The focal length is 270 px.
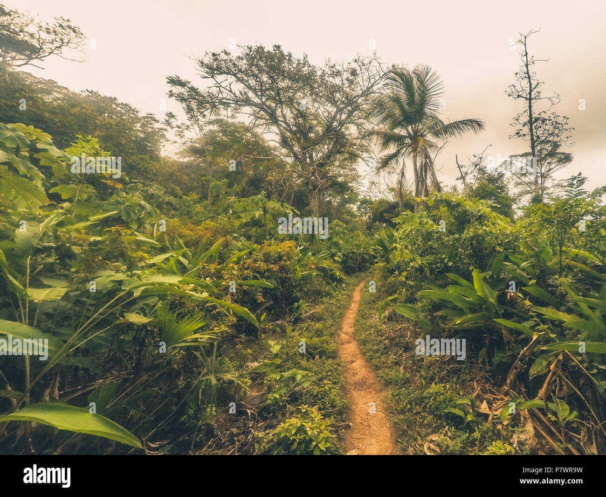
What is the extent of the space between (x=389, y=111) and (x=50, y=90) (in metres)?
14.2

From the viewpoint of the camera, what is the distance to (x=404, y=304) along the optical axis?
4312mm

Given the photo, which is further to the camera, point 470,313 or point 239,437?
point 470,313

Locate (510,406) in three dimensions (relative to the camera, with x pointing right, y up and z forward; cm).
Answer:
(202, -153, 261)

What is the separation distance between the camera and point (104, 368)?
2.49m

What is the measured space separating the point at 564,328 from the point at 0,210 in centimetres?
539

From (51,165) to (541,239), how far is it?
5420 mm

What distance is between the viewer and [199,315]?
2771 mm

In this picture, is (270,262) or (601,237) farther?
(270,262)

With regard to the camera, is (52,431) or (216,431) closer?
(52,431)

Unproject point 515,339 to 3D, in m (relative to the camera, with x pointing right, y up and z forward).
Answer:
(2.51, -1.07, 3.16)

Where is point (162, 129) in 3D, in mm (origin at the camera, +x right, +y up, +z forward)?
(-8361, 7099, 15930)

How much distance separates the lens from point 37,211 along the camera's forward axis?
2.21 metres

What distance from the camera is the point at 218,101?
1347 centimetres

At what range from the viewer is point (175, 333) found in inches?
100

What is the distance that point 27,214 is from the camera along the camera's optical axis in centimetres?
223

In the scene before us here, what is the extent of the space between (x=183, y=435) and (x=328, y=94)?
14.7m

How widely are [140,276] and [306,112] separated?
1315 centimetres

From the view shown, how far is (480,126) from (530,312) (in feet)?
34.4

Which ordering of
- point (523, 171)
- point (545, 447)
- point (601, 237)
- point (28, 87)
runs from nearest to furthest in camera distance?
point (545, 447), point (601, 237), point (28, 87), point (523, 171)

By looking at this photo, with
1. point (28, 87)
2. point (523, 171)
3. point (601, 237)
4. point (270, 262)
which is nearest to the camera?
point (601, 237)

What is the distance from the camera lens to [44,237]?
2.17 meters

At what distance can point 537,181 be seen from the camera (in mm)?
13305
